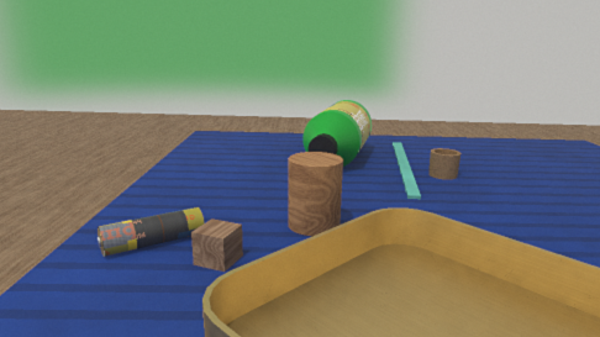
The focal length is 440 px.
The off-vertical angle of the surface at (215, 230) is 89°.
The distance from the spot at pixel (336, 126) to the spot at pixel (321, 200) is 16.8 cm.
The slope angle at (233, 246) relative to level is 90°.
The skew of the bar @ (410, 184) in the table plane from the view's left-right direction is 82°.
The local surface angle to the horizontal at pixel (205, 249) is 90°.
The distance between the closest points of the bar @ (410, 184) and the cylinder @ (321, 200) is 9.3 cm.
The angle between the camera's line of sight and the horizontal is 17°.
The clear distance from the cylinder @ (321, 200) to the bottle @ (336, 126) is 9.5 cm.
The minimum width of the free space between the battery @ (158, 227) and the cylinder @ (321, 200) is 6.6 cm.
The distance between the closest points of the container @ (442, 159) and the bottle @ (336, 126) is 7.9 cm.
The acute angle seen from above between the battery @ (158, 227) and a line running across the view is 33°.
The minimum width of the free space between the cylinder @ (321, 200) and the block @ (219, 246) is 5.3 cm.
